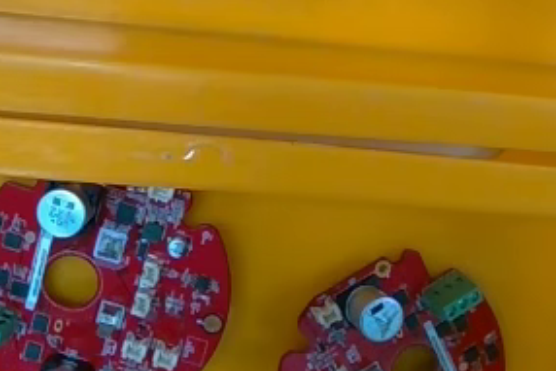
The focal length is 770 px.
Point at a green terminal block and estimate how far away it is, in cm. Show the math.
Pixel: (451, 294)
Edges: (431, 311), (471, 281)
Apparent size = sqrt((471 - 431)^2 + (311 - 281)^2) = 50 px
Actual size: about 1.8 cm
Distance from the camera = focal length * actual size / apparent size = 770 * 1.8 / 50 = 27.7 cm
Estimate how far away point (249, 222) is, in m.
0.269
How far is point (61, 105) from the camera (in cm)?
19.0
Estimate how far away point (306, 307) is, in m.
0.270
